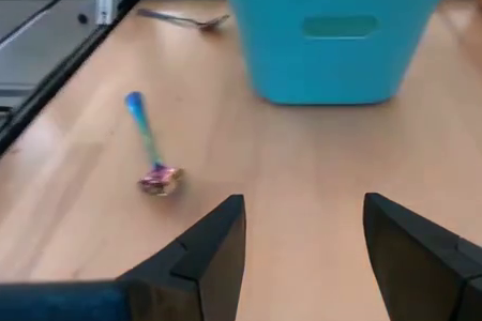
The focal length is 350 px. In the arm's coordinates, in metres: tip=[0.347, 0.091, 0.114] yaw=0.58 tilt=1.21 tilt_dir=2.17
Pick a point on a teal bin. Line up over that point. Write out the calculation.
Teal bin: pixel (340, 29)
Going straight down, the gripper lands: below the image
Offset right in the image ~ 0.045 m
Offset up in the image ~ 0.213 m
Image right, in the arm's axes = (cos(yaw), sin(yaw)) = (cos(0.58), sin(0.58)) = (0.836, 0.548)
Image up, in the arm's axes = (-sin(yaw), cos(yaw)) = (-0.548, 0.836)
Move = offset right * image right + offset up * image up = 0.045 * (0.836, 0.548) + 0.213 * (-0.548, 0.836) = (-0.079, 0.203) m
New position = tip + move = (0.347, 0.091) + (-0.079, 0.203) = (0.268, 0.294) m
Distance to move = sqrt((-0.079)**2 + 0.203**2) = 0.218 m
Lined up already (within 0.02 m)? 0.218 >= 0.02, so no
